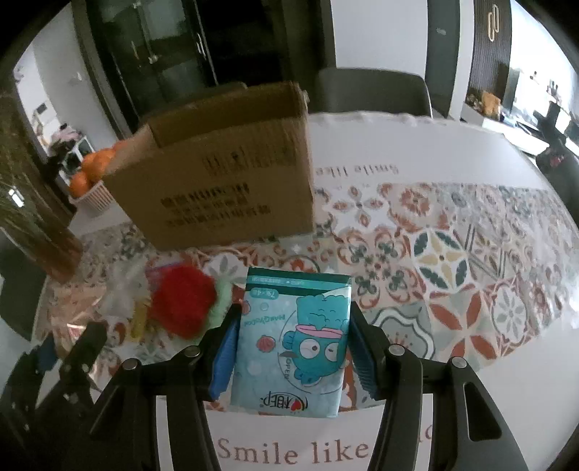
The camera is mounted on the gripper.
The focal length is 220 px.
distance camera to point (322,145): 40.4 cm
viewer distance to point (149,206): 21.8 cm
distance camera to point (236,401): 8.4 cm
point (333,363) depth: 8.9 cm
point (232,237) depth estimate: 27.8 cm
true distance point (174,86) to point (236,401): 169.2 cm
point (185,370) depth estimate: 6.5 cm
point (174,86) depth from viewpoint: 104.1 cm
